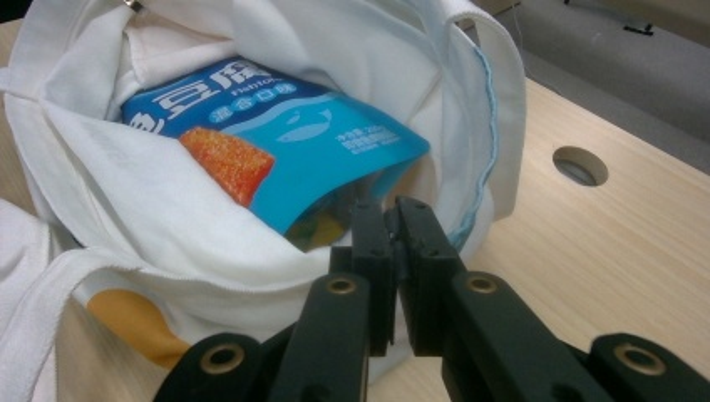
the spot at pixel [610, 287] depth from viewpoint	26.4 cm.
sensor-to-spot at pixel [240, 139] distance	20.2 cm.
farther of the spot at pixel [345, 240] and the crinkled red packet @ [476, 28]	Not in the image.
